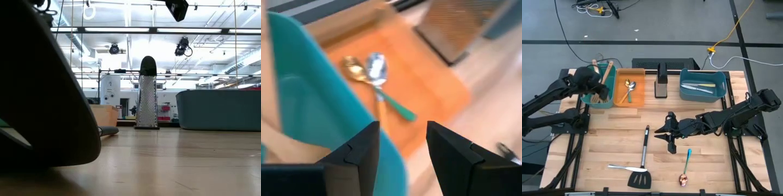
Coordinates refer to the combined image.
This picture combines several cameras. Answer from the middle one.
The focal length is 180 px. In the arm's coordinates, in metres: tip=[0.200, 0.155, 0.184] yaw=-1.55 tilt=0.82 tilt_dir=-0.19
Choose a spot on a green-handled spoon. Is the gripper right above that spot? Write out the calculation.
Green-handled spoon: pixel (398, 106)
Spot straight below the gripper: (369, 163)
Gap right in the image ≈ 0.047 m
Gap up in the image ≈ 0.096 m
Image right, in the arm's axes = (cos(yaw), sin(yaw)) = (cos(-1.55), sin(-1.55)) = (0.021, -1.000)
Image up, in the arm's axes = (-sin(yaw), cos(yaw)) = (1.000, 0.021)
Move = gap right × image right + gap up × image up = 0.047 × (0.021, -1.000) + 0.096 × (1.000, 0.021) = (0.097, -0.045) m
Target = tip + move = (0.200, 0.155) + (0.097, -0.045) = (0.297, 0.110) m
Length of the move = √(0.097² + (-0.045)²) = 0.107 m
Lined up (within 0.02 m)? 0.107 ≥ 0.02, so no
